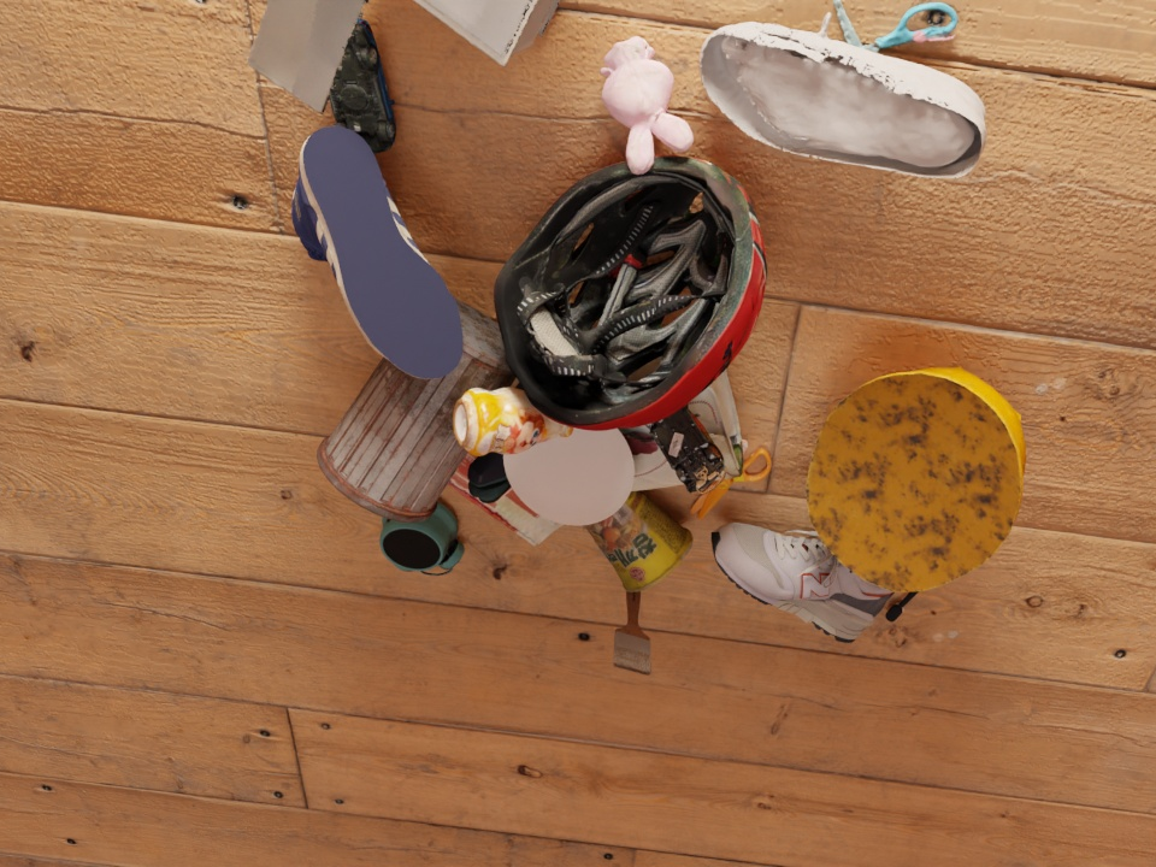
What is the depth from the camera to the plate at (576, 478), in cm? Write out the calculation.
Edge pixels: (505, 473), (634, 473)
True size across the view ~ 12.9 cm
Size in pixels = 634 - 505 = 129 px
Focal length ~ 1100 px
Distance from the camera = focal length * true size / size in pixels = 1100 * 12.9 / 129 = 110.0 cm
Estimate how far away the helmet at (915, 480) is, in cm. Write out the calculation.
Edge pixels: (915, 370), (915, 592)
True size across the view ~ 22.4 cm
Size in pixels = 592 - 370 = 222 px
Distance from the camera = focal length * true size / size in pixels = 1100 * 22.4 / 222 = 111.0 cm
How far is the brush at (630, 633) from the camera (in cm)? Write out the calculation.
Edge pixels: (632, 591), (632, 671)
True size across the view ~ 9.3 cm
Size in pixels = 671 - 591 = 80 px
Distance from the camera = focal length * true size / size in pixels = 1100 * 9.3 / 80 = 127.9 cm
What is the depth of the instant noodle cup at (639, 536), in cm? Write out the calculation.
Edge pixels: (622, 585), (690, 532)
True size across the view ~ 9.6 cm
Size in pixels = sqrt((690 - 622)**2 + (585 - 532)**2) = 86 px
Distance from the camera = focal length * true size / size in pixels = 1100 * 9.6 / 86 = 122.8 cm
